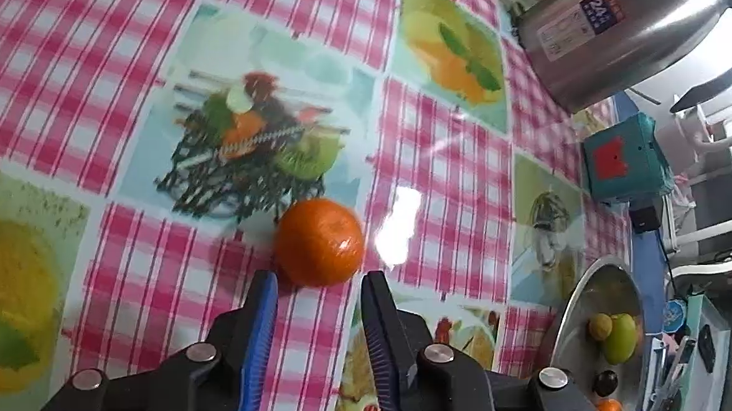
**Tell me if the orange at (320, 250) would slide into a 20 mm opening without touching the sides.**
no

**Figure out whether the orange at (320, 250) or the bowl at (567, 314) is nearer the camera. Tell me briefly.**
The orange, by the look of it.

**What distance separates the bowl at (567, 314) from the orange at (320, 250)? Tell me briefly.**
That's roughly 189 mm.

